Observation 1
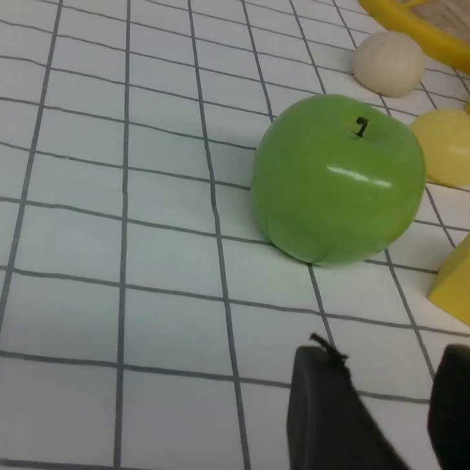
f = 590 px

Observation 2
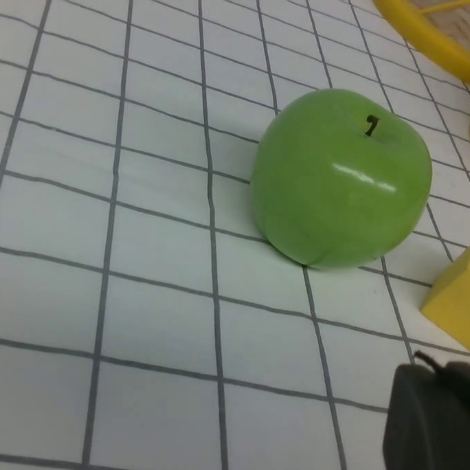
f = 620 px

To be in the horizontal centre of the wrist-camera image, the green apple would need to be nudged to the left.
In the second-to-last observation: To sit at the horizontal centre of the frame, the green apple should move left.
